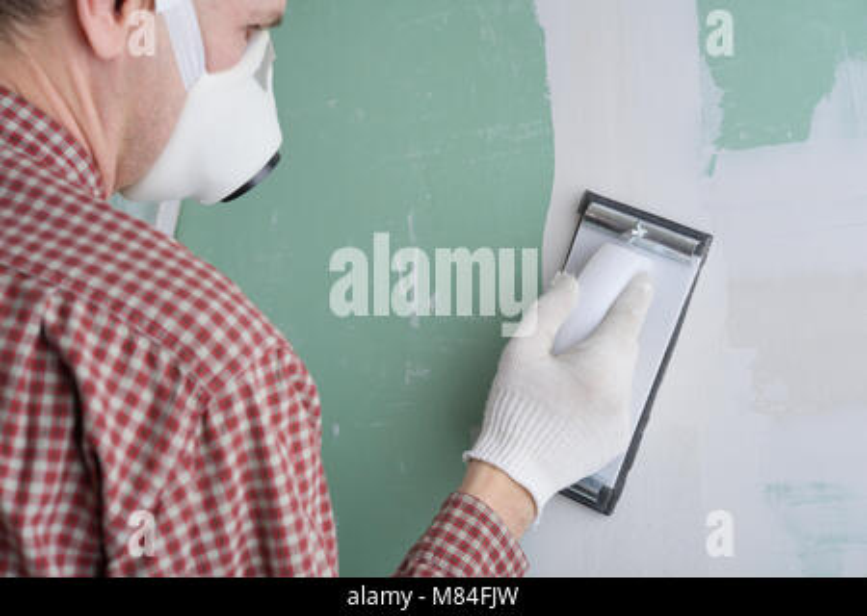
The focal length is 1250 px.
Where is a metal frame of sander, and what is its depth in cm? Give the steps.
Location: (654, 245)
Edges: (607, 514), (650, 214)
Span in pixels = √((650 - 607)² + (514 - 214)²) = 303 px
Real span ≈ 23.6 cm
Distance = focal length · real span / span in pixels = 1250 · 23.6 / 303 = 97.4 cm
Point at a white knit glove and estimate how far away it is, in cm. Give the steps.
Location: (563, 393)
Edges: (519, 482), (640, 274)
Span in pixels = √((640 - 519)² + (482 - 274)²) = 241 px
Real span ≈ 18.2 cm
Distance = focal length · real span / span in pixels = 1250 · 18.2 / 241 = 94.4 cm
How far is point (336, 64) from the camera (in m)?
1.079
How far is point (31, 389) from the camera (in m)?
0.736
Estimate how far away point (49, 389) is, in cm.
73.7
